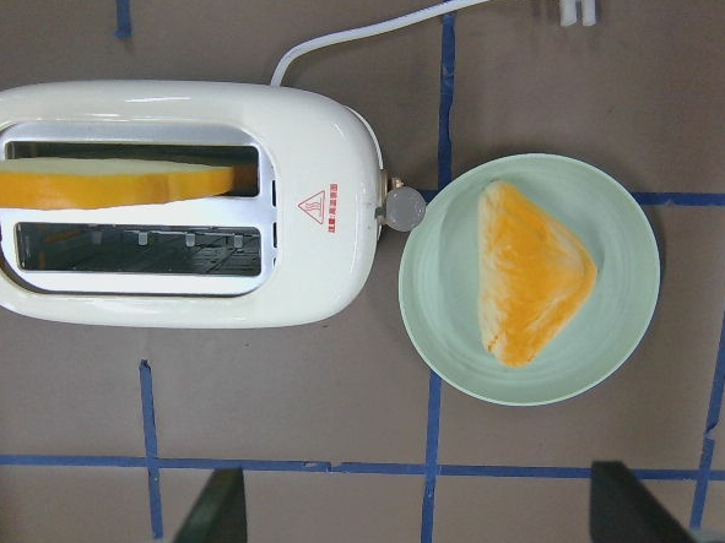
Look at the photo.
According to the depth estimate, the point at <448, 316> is 45.3 cm from the camera.
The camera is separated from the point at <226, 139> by 28.6 cm.
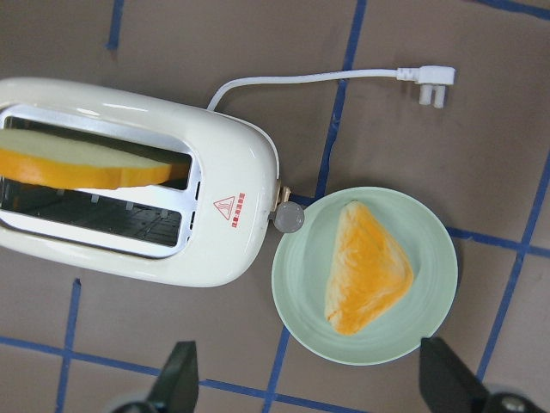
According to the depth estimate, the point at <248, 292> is 45.1 cm from the camera.
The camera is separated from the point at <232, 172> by 27.2 cm.
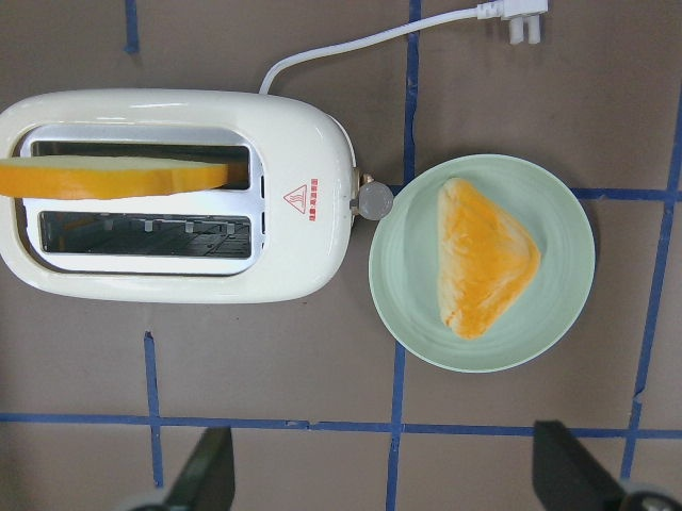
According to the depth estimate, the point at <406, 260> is 44.9 cm from the camera.
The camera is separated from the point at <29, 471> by 51.4 cm.
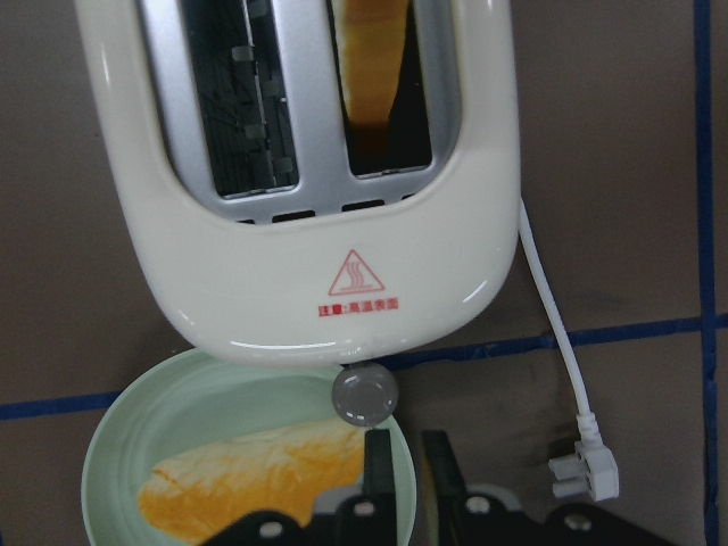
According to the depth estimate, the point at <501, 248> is 16.6 cm from the camera.
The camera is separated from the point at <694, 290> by 33.2 cm.
